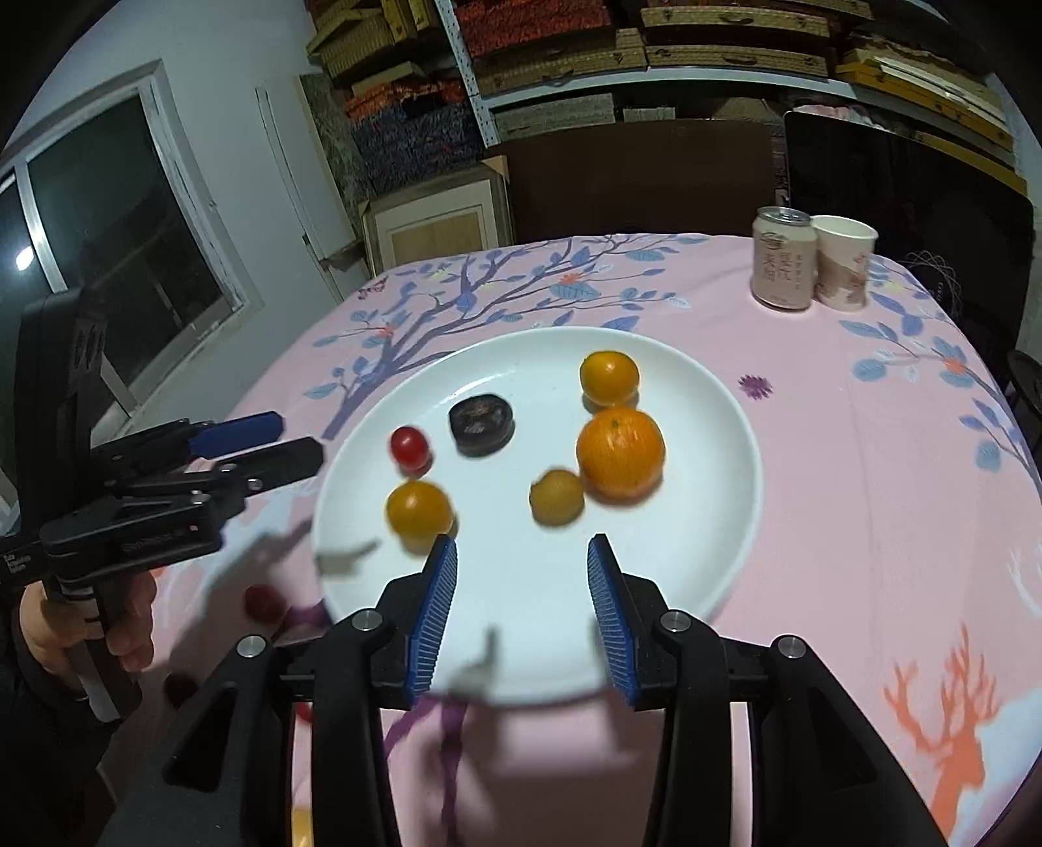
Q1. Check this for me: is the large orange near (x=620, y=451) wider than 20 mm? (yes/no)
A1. Yes.

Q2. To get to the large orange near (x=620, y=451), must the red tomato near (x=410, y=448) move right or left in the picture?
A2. Right.

